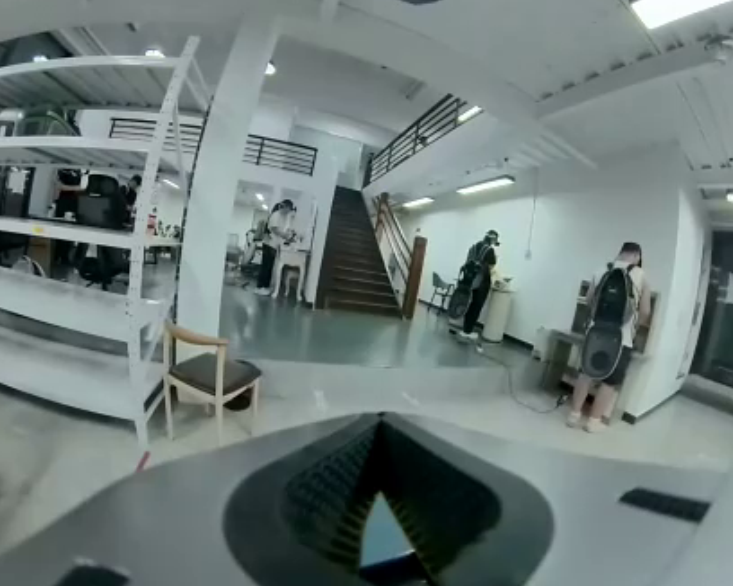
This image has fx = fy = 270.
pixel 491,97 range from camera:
1.92 m
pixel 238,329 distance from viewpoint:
2.07 m
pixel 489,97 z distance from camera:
1.91 m
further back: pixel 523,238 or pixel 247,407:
Pixel 523,238
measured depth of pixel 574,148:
2.21 m
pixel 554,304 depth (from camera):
2.73 m
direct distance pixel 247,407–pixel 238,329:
0.73 m
